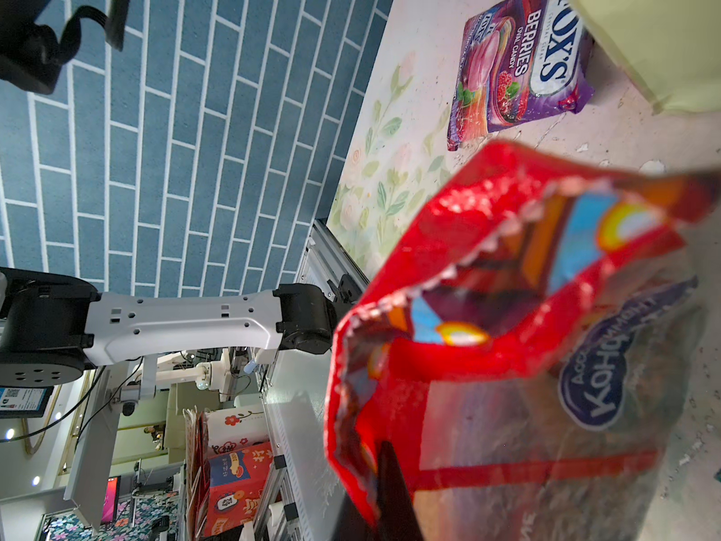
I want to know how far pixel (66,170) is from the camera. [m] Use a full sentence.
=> Pixel (66,170) appears at a camera distance of 0.491 metres.
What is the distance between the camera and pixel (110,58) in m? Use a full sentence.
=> Pixel (110,58) has a depth from the camera of 0.453 metres.
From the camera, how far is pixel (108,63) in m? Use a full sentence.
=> From where the picture was taken, pixel (108,63) is about 0.455 metres away.
